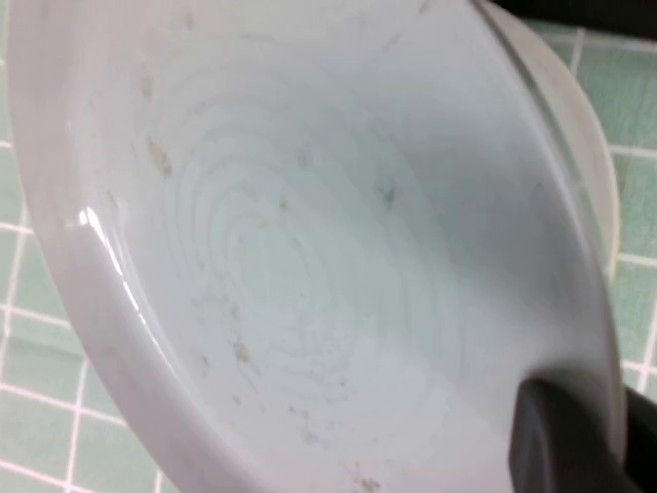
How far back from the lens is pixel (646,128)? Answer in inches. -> 10
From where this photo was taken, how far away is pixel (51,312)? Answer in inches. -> 13
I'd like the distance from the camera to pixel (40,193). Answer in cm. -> 21
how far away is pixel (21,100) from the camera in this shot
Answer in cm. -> 19
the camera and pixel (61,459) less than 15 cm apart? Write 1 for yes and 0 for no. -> 0
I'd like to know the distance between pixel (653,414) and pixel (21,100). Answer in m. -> 0.19
